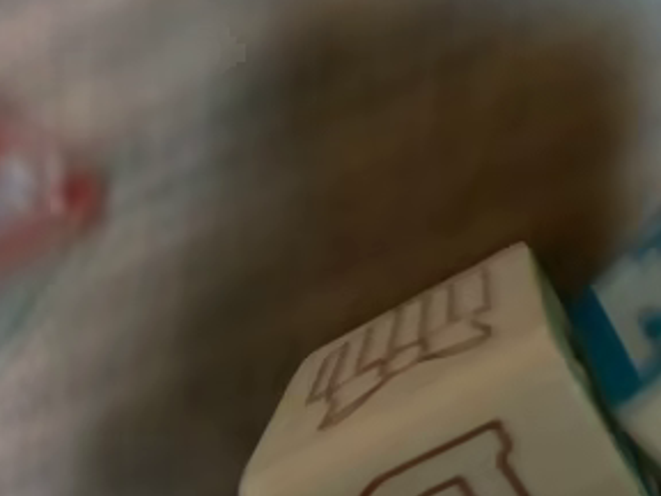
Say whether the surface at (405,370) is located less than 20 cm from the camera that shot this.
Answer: yes
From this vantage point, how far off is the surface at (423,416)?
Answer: 6.1 cm
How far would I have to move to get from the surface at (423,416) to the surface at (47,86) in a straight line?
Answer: 5.7 cm
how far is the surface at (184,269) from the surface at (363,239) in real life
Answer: 2.1 cm
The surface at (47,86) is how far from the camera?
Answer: 8.9 cm
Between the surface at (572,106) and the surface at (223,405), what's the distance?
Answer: 5.5 cm
